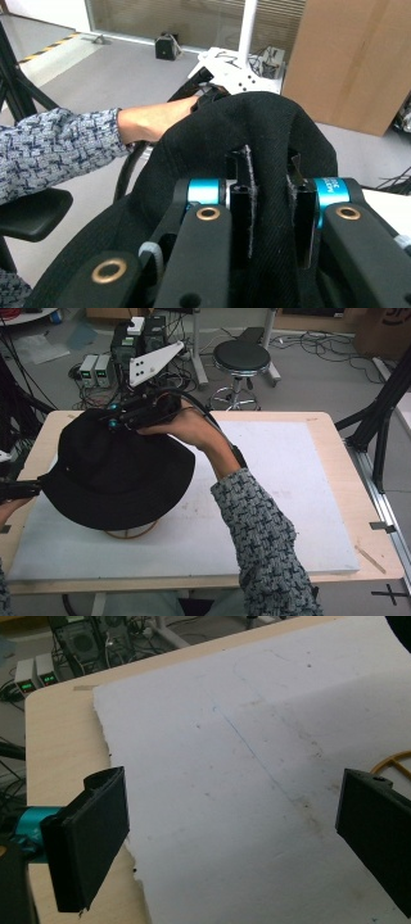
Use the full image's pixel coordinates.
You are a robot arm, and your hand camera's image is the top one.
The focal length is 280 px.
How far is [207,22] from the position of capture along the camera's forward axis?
251.7 cm

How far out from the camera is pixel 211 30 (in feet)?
8.360

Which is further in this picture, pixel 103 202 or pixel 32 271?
pixel 103 202

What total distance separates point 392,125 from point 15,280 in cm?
217.8

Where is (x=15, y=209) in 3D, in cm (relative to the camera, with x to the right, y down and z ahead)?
(-28.0, 8.3, 44.1)

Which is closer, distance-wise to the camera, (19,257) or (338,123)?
(19,257)

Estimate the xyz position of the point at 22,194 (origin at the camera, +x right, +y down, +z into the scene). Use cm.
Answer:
(-25.5, 5.7, 41.5)

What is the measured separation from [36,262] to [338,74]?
181.6 centimetres

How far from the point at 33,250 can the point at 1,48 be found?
35.15 inches

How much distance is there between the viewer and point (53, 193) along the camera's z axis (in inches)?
18.51

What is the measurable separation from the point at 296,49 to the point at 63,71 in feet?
5.954

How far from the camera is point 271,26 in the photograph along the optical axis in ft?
7.294

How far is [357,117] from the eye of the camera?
1762mm

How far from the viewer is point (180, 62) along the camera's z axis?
101.80 inches

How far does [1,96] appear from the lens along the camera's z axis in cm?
144.3

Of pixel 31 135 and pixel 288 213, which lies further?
pixel 31 135

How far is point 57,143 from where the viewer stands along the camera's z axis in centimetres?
38.2
